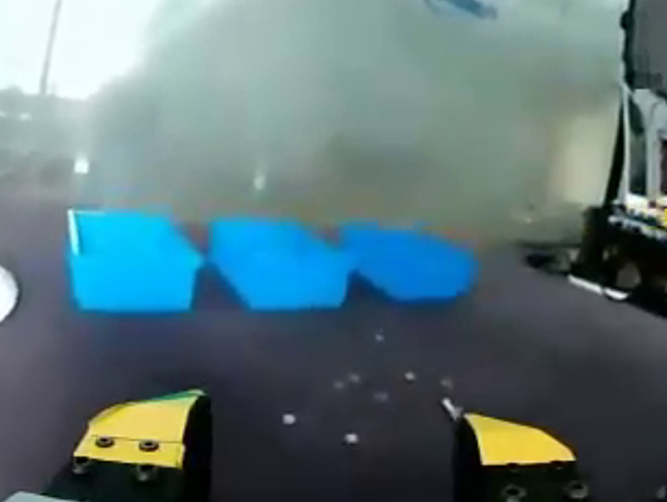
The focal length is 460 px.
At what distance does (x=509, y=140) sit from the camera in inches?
41.34

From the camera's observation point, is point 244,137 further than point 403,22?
No

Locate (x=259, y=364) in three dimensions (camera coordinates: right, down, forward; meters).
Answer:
(-0.058, 0.090, 0.357)

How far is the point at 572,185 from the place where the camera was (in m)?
1.246

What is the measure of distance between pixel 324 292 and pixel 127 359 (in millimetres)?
223

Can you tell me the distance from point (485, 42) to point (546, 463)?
1037 mm

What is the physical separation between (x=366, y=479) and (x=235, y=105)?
0.631 m

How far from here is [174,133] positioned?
68.9 cm

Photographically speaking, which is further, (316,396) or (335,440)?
(316,396)

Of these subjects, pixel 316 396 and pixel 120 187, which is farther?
pixel 120 187

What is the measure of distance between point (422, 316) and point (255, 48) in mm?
503

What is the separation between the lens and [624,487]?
0.772ft

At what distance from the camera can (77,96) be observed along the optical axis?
595 millimetres

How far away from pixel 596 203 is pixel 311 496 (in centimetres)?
145.6

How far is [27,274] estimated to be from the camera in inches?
15.96

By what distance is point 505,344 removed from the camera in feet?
1.549

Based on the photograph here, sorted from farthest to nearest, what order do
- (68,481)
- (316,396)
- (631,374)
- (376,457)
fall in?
(631,374) → (316,396) → (376,457) → (68,481)

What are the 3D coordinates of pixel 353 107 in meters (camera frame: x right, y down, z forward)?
(0.036, -0.264, 0.824)

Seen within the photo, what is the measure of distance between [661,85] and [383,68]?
60.8 cm

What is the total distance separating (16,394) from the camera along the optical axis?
23.3 centimetres

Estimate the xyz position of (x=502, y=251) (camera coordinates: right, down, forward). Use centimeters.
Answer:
(38.5, 0.4, 100.3)

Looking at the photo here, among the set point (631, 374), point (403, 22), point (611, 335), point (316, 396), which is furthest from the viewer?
point (403, 22)

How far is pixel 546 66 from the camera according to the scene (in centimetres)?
105.1
